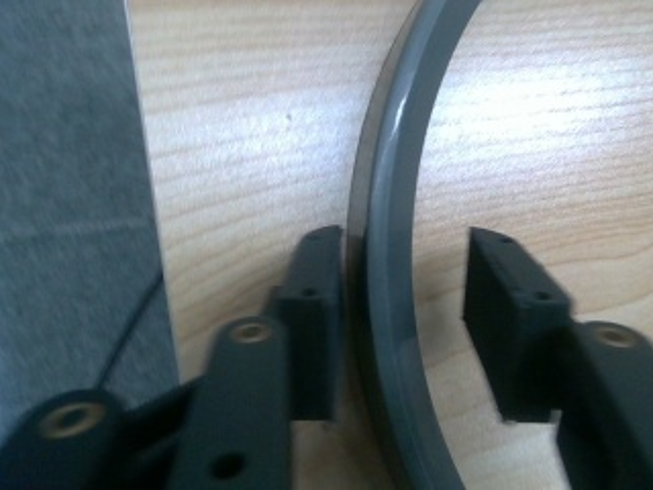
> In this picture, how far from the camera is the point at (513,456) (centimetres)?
11.7 cm
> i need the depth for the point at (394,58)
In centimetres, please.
9.6 cm
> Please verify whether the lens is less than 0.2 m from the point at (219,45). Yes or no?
yes
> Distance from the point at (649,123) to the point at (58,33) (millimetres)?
836 mm
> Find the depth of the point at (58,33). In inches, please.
28.3 in
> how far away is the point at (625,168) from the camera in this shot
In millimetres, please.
121 mm
